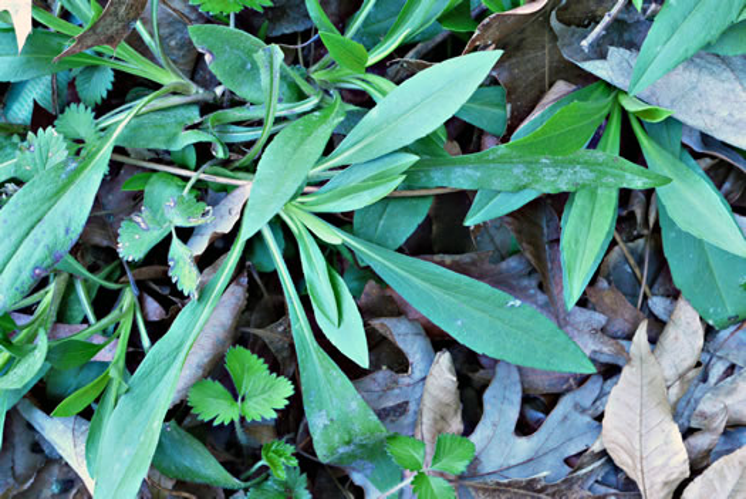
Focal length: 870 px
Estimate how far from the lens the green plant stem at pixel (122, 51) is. The depth is 347 millimeters.
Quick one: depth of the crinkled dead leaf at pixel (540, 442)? The camera is 375 millimeters from the crinkled dead leaf at pixel (540, 442).
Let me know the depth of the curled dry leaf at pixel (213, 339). Approximately 367 millimeters.
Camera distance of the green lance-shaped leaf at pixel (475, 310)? Roughly 347 millimeters.
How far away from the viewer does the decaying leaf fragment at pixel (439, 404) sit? 371 millimeters, roughly.
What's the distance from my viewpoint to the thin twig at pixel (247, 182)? The thin twig at pixel (247, 182) sits about 354 millimeters away.
